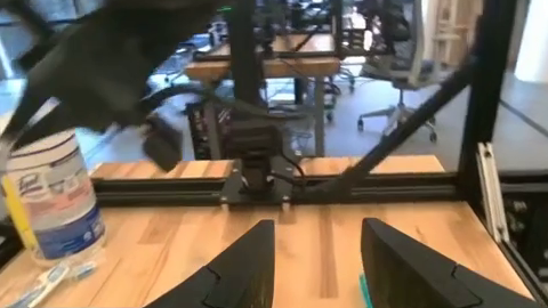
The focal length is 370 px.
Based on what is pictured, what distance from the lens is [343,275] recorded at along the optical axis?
48.0 centimetres

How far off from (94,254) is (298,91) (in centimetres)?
291.8

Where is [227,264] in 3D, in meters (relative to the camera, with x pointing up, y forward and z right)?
(-0.022, 0.074, -0.009)

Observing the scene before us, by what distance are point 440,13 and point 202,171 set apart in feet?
15.249

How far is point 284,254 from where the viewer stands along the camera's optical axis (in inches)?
20.84

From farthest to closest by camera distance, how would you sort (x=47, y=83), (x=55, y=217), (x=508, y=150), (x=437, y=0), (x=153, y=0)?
(x=437, y=0)
(x=508, y=150)
(x=55, y=217)
(x=47, y=83)
(x=153, y=0)

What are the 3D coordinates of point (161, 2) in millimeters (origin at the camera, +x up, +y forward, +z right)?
(83, 208, -62)

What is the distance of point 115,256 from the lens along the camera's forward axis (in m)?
0.556

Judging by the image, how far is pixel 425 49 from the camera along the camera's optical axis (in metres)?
2.634

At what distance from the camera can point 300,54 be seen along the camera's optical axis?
74.50 inches

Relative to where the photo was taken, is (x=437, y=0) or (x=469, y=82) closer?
(x=469, y=82)

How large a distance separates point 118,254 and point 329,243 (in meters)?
0.318

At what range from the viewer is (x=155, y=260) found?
0.540 metres

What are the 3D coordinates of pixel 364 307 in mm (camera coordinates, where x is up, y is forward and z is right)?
(-183, 429, 109)

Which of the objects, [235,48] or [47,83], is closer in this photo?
[47,83]

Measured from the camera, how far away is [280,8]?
2002 millimetres

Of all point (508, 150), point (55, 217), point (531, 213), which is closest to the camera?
point (55, 217)

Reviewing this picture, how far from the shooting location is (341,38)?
194.8cm

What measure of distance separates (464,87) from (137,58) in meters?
0.473

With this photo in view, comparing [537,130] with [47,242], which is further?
[537,130]

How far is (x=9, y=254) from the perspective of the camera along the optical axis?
569 millimetres

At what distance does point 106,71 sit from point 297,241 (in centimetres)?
40.0

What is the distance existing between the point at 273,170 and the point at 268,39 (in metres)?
1.352
